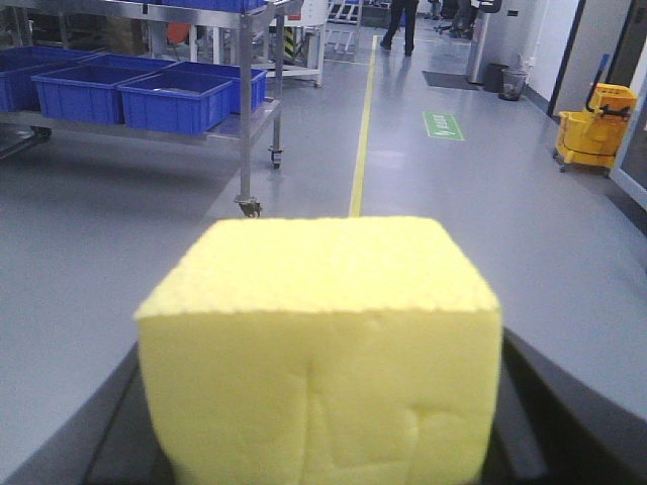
estimated 3D distance, the yellow foam block at (321,349) to the spot at (125,91) (feet): 7.1
range to the spot at (19,405) (feet): 4.2
distance camera to the spot at (37,248) (feet): 6.4
camera-to-spot at (125,91) distance (feet): 6.6
the spot at (70,321) depth (from camera) (feet): 5.2
viewer distance to the spot at (523,179) (feet): 9.8
distance between the spot at (37,248) and the spot at (523,179) (feet): 8.3
